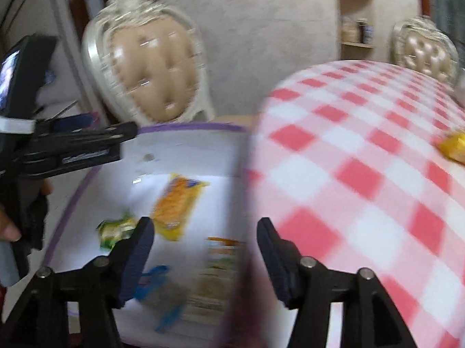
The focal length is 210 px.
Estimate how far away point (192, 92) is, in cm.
80.2
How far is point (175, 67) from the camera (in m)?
0.671
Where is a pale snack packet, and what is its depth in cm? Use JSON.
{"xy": [213, 283], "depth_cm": 25.1}
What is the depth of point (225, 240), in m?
0.304
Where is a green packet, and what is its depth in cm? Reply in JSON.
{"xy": [117, 228], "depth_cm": 31.8}
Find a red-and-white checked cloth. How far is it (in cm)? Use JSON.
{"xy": [356, 145], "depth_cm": 23.4}
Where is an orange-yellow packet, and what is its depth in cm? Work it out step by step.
Pixel: (175, 203)
Edge pixels: (159, 197), (190, 213)
Size in pixels = √((190 − 159)² + (213 − 197)²) = 35 px
Actual size ≈ 5.8 cm
Depth = focal length × actual size ÷ size in pixels = 210 × 5.8 ÷ 35 = 34.8 cm
